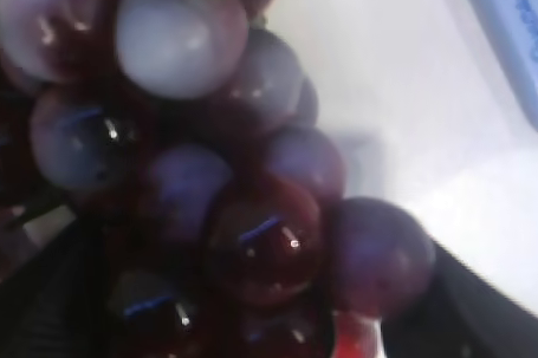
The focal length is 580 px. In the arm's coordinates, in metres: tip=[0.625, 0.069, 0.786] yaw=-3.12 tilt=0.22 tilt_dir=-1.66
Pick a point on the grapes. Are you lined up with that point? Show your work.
Grapes: pixel (208, 136)
Going straight down, the gripper lands at: (241, 257)
Gap right in the image ≈ -0.006 m
Gap up in the image ≈ 0.031 m
Image right, in the arm's axes = (cos(yaw), sin(yaw)) = (cos(-3.12), sin(-3.12)) = (-1.000, -0.022)
Image up, in the arm's axes = (-sin(yaw), cos(yaw)) = (0.022, -1.000)
Move = gap right × image right + gap up × image up = -0.006 × (-1.000, -0.022) + 0.031 × (0.022, -1.000) = (0.007, -0.031) m
Target = tip + move = (0.625, 0.069) + (0.007, -0.031) = (0.632, 0.038) m
Length of the move = √(0.007² + (-0.031)²) = 0.032 m
Lined up (within 0.02 m)? 0.032 ≥ 0.02, so no
